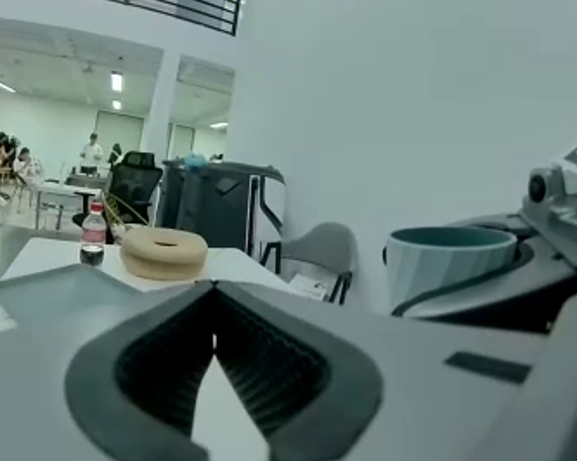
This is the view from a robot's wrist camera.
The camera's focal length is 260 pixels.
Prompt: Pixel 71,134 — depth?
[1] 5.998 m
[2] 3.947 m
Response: 2

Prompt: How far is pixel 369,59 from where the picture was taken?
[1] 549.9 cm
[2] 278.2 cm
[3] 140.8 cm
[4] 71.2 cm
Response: 3

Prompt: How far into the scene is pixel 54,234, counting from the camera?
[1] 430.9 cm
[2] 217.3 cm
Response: 2

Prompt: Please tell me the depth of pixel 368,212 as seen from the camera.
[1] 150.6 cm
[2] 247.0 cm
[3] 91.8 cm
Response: 1

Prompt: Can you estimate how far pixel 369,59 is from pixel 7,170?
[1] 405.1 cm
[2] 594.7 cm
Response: 2

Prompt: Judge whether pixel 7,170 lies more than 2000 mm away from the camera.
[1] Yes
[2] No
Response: 1

